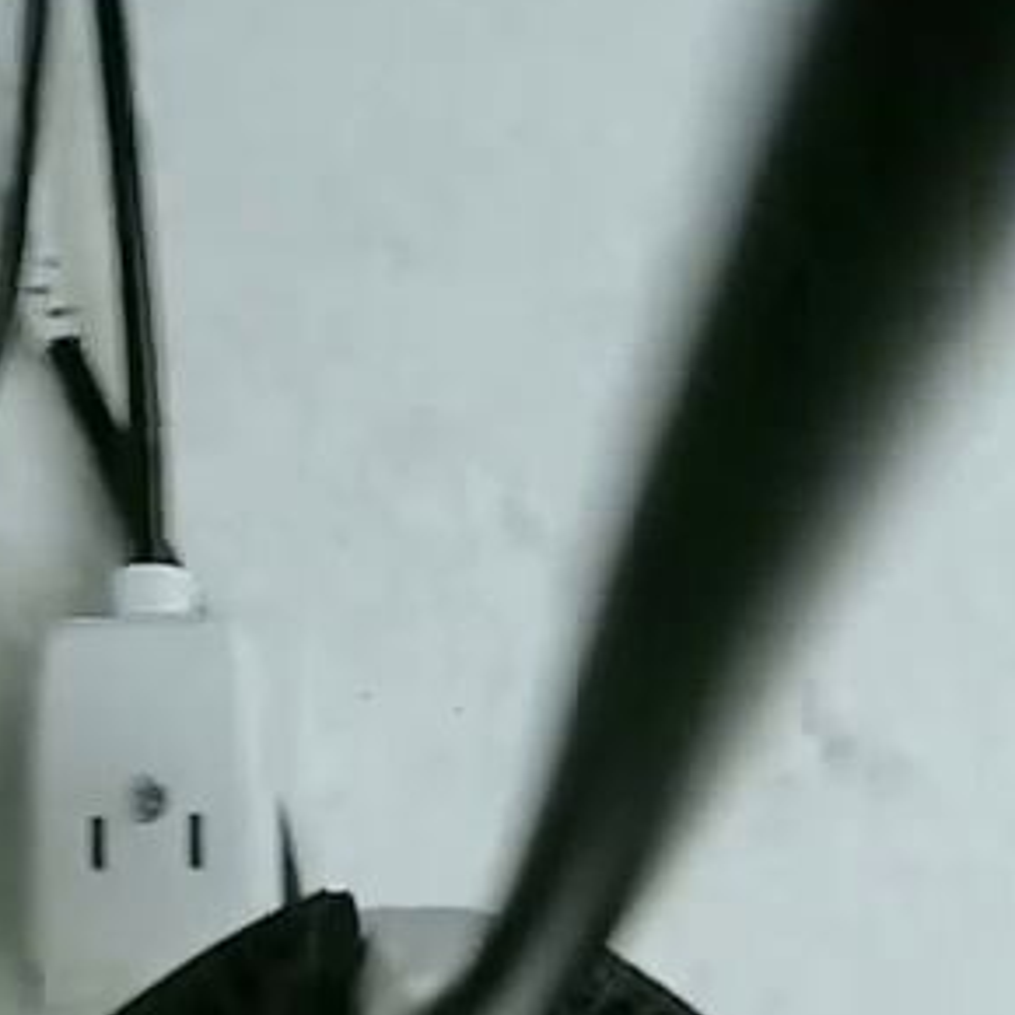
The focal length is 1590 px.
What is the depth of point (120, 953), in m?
0.192
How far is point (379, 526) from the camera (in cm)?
23.1
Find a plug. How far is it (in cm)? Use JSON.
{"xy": [159, 859], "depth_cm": 19.4}
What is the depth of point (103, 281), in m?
0.234
